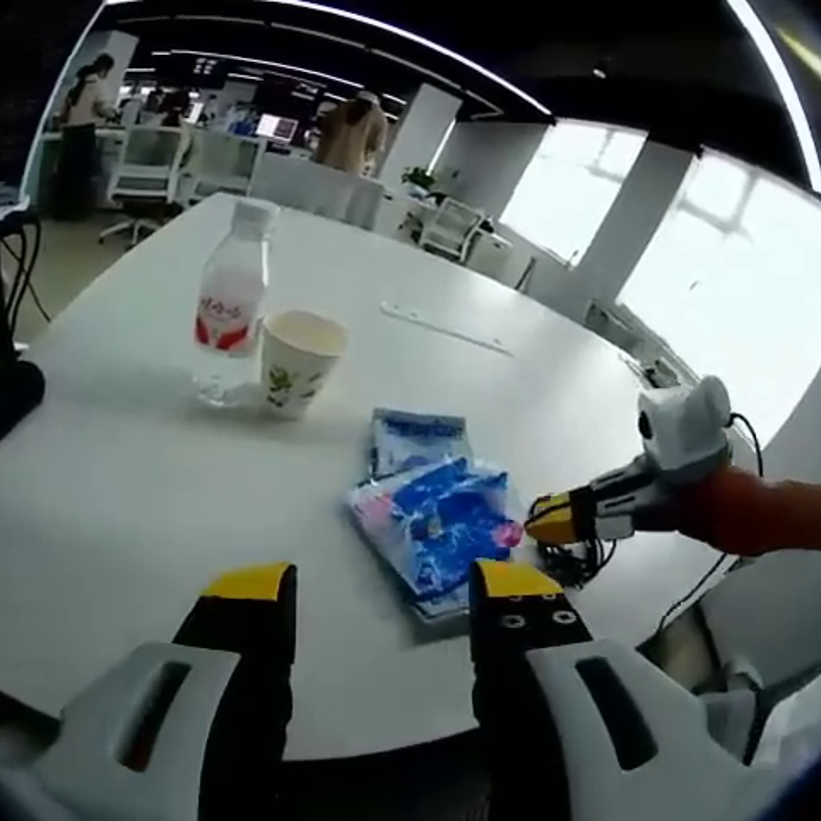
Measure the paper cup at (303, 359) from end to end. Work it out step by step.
Real span ≈ 8.7 cm
Edge pixels: (303, 312), (303, 409)
Span in pixels = 409 − 312 = 97 px
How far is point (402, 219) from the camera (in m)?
3.256
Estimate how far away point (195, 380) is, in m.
0.284
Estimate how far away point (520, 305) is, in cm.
110.9
